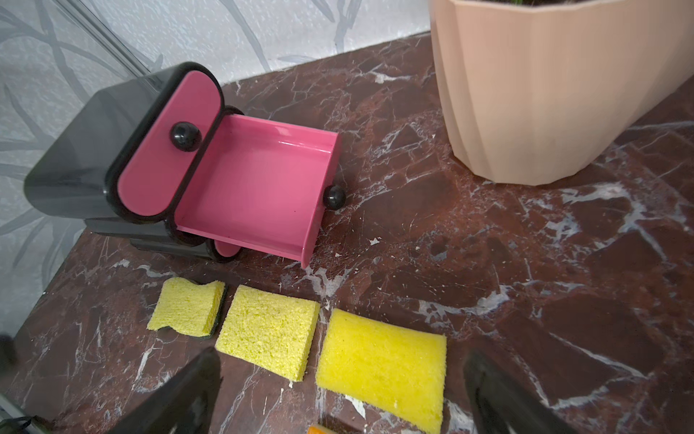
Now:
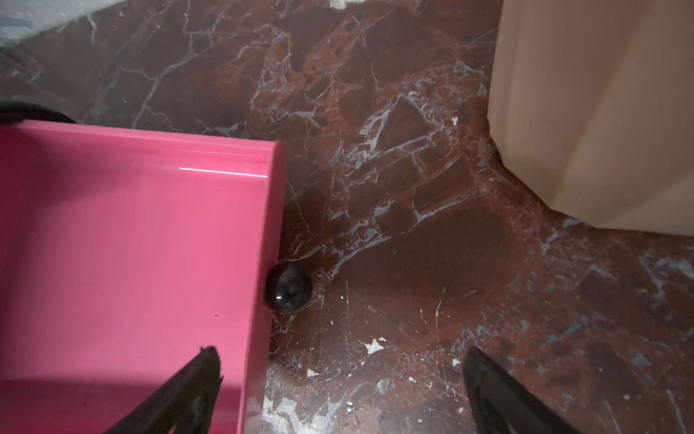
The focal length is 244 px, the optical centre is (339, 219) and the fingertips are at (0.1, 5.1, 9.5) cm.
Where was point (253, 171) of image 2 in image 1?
[325, 149]
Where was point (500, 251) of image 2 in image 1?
[448, 196]
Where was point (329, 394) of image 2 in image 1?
[346, 264]
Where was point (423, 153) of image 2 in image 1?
[414, 150]
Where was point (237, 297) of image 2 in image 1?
[306, 206]
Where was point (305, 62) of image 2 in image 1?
[357, 107]
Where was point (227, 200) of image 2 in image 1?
[308, 162]
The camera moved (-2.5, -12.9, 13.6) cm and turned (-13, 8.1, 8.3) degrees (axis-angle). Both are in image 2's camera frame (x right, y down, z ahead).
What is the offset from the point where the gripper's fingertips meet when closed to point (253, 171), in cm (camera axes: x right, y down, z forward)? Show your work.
In image 1: (325, 149)
Lens distortion: small, but non-square pixels can throw off triangulation
Depth by eye ≈ 18.2 cm
Right of the camera ≈ -6.4 cm
Down from the camera ≈ -3.3 cm
Offset = (right, down, depth) - fingertips = (-6.4, -3.3, 18.2) - (0.1, 5.1, 9.5) = (-6.5, -8.4, 8.7) cm
If I closed now, would that point be between the fingertips? no
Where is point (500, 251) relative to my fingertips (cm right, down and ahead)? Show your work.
In image 1: (448, 196)
Lens distortion: small
Without the rotation = (448, 196) rotated by (13, -8.1, -8.3) degrees = (405, 127)
Parallax in y = 127 - 251 = -124 px
Pixels from centre = 127 - 219 = -92 px
Depth = (focal length · move down - pixels from centre · move ahead) / parallax = (244 · (-12.9) - (-92) · 13.6) / (-124) = (-3147.6 - (-1251.2)) / (-124) = -1896.4 / (-124) = 15.3 cm
Right of the camera = (x - centre x) · depth / focal length = (500 - 339) · 15.3 / 244 = 10.1 cm
Down from the camera = (y - centre y) · depth / focal length = (251 - 219) · 15.3 / 244 = 2.0 cm
Offset = (right, down, depth) - fingertips = (10.1, 2.0, 15.3) - (0.1, 5.1, 9.5) = (10.0, -3.1, 5.8) cm
If I closed now, would that point be between the fingertips? no
